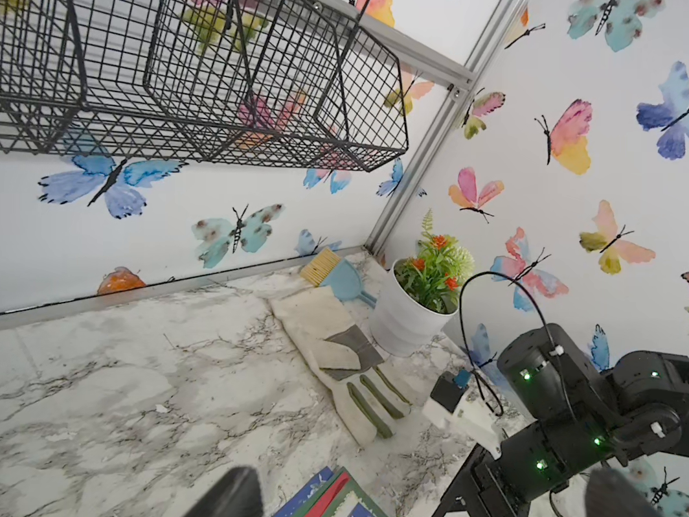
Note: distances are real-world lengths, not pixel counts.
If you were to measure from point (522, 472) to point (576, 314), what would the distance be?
0.464 meters

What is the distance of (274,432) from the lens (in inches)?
21.38

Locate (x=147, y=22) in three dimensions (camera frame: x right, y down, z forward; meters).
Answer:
(-0.163, -0.190, 0.398)

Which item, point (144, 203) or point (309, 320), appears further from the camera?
point (309, 320)

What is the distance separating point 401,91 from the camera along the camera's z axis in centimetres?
69.5

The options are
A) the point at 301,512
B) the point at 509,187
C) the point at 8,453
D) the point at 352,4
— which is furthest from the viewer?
the point at 509,187

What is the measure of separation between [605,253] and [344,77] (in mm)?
517

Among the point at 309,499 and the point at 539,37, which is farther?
the point at 539,37

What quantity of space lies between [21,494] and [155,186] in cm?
29.3

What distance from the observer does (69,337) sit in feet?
1.733

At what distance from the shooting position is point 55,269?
0.537 meters

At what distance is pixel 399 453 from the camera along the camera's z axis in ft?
1.947

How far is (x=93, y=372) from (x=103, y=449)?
0.274 feet

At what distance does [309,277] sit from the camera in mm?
785

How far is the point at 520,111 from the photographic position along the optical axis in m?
0.757

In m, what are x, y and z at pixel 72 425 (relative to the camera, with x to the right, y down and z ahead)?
(-0.246, 0.144, 0.463)

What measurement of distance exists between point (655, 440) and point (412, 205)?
2.264ft

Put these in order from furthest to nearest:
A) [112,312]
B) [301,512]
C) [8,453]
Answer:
[112,312]
[301,512]
[8,453]

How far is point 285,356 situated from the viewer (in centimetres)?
63.8

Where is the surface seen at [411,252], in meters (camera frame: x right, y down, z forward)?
(0.157, -0.014, 0.964)

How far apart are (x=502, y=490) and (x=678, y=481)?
55.6 centimetres

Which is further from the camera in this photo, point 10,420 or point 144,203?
point 144,203

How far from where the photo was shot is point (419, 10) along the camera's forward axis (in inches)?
24.17
